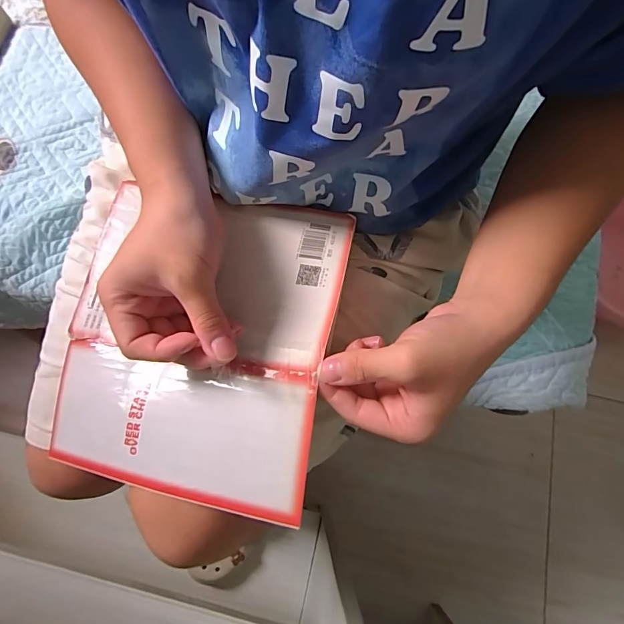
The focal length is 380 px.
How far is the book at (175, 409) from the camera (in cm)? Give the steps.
Edge pixels: (225, 202), (171, 496)
True size ≈ 22.9 cm
Apparent size = √((225 − 171)² + (496 − 202)²) = 299 px
Depth = focal length × true size / apparent size = 380 × 22.9 / 299 = 29.1 cm
